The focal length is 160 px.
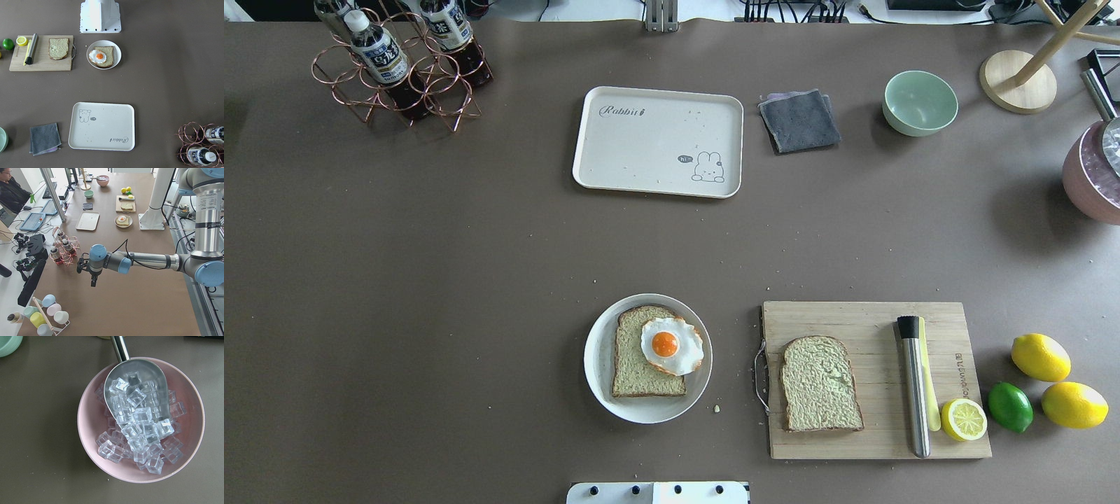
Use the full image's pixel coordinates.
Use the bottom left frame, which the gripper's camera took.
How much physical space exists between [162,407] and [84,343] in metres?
0.24

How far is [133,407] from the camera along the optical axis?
265mm

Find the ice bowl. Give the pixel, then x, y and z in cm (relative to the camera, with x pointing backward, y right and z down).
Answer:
(140,420), at (-25.9, 4.4, 0.1)

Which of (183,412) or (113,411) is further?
(183,412)

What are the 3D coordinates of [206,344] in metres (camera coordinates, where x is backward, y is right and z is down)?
(-0.351, 0.204, -0.163)

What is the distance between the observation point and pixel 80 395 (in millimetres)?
366

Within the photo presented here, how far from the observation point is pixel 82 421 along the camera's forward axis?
278mm

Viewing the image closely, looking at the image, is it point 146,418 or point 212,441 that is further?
point 212,441

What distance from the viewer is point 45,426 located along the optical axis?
1.210 feet

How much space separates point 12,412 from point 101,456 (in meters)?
0.24

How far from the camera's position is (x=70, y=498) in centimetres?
36.1

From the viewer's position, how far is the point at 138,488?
0.35 metres

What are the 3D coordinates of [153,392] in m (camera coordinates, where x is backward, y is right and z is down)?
(-0.266, 0.067, -0.044)

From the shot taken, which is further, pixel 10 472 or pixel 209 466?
pixel 10 472

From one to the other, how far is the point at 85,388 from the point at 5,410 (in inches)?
7.60

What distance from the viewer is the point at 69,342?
0.37 meters

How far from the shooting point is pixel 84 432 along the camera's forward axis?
0.28 meters
